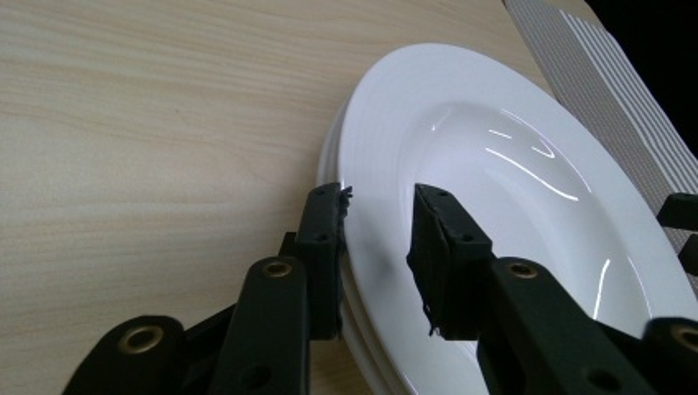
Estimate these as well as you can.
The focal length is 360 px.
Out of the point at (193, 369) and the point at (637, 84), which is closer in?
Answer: That would be the point at (193, 369).
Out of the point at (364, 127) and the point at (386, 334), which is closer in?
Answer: That would be the point at (386, 334).
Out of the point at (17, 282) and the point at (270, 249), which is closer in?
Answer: That would be the point at (17, 282).
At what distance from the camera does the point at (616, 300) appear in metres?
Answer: About 0.196 m from the camera.
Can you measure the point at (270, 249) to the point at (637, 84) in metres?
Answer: That's roughly 0.620 m.
